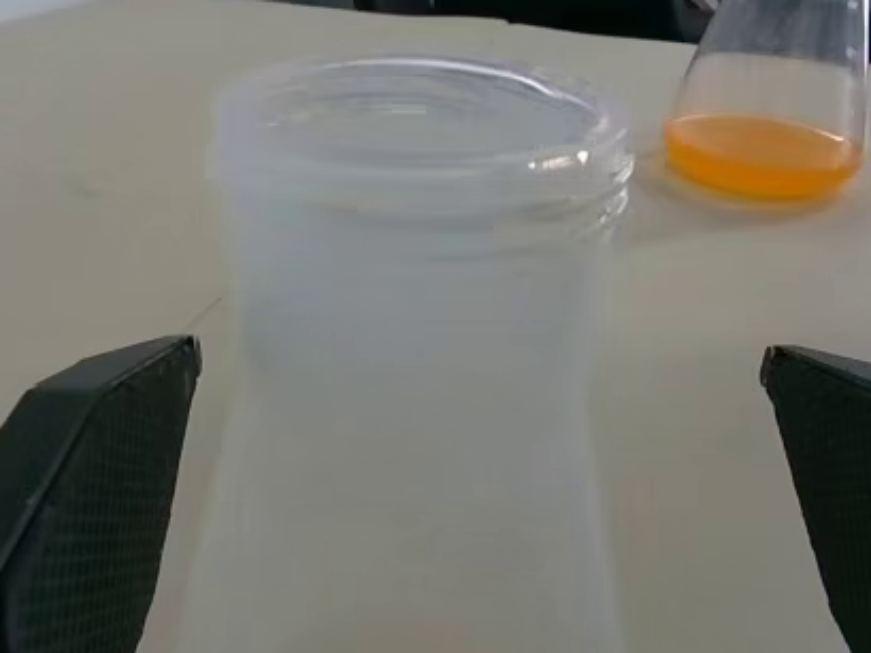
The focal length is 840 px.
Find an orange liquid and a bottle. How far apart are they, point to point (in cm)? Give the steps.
Orange liquid: at (754, 156), depth ≈ 39.5 cm
Bottle: at (731, 122), depth ≈ 39.3 cm
Offset across the image ≈ 2.0 cm
Depth offset = 39.5 - 39.3 = 0.2 cm
Total distance = √(offset across the image² + depth offset²) = √(2.0² + 0.2²) = 2.0 cm
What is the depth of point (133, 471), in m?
0.077
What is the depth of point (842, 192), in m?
0.426
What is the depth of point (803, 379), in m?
0.093
